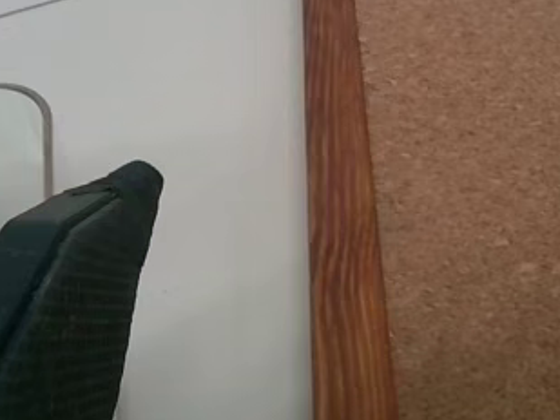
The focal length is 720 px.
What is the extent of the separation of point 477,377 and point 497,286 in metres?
0.024

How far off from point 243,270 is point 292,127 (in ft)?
0.169

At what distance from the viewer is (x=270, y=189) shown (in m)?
0.208

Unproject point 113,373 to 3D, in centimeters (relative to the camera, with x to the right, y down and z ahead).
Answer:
(-1.9, 1.9, 8.9)

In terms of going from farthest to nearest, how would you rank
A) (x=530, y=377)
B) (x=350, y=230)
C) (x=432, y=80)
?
(x=432, y=80) > (x=350, y=230) > (x=530, y=377)

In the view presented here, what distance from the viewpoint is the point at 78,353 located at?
77mm

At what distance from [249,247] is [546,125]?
9.3cm

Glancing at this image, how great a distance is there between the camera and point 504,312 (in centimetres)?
17.0

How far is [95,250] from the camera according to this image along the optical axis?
0.268 ft

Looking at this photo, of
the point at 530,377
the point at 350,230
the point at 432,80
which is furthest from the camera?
the point at 432,80

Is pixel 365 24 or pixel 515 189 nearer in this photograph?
pixel 515 189

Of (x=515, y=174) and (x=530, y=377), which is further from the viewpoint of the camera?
(x=515, y=174)

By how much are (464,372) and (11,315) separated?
119 mm

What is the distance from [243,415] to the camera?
170 mm

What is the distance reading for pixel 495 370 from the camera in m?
0.162

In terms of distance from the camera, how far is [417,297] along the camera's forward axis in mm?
174

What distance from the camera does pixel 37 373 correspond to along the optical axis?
68 mm

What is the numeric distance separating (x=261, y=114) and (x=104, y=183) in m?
0.133

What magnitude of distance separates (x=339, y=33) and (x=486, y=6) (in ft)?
0.175

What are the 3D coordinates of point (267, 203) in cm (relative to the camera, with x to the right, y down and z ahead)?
(-0.3, -0.2, 20.5)

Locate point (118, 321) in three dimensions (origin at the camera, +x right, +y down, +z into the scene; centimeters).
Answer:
(-1.9, 1.3, 9.1)

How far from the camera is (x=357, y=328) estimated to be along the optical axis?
0.171 metres

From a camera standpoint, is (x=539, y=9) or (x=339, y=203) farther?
(x=539, y=9)
